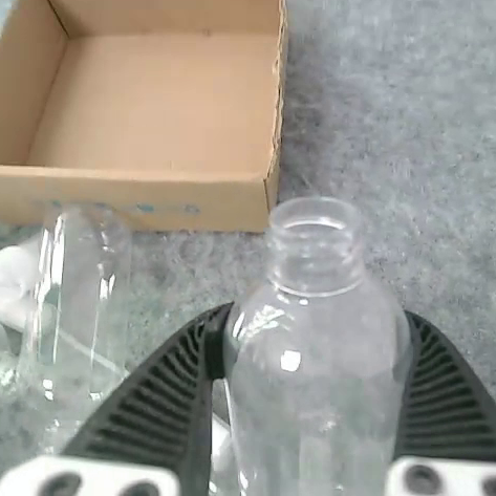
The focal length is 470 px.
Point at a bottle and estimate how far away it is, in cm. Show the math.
Location: (319, 338)
Endpoints: (223, 346), (409, 346)
Size in the image = 409 - 223 = 186 px
True size: about 4.5 cm
Depth = focal length * true size / size in the image = 470 * 4.5 / 186 = 11.4 cm
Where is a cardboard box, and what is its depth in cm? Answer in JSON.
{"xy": [134, 103], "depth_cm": 30.5}
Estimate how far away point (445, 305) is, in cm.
23.0
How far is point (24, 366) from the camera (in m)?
0.231
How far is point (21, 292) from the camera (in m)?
0.236
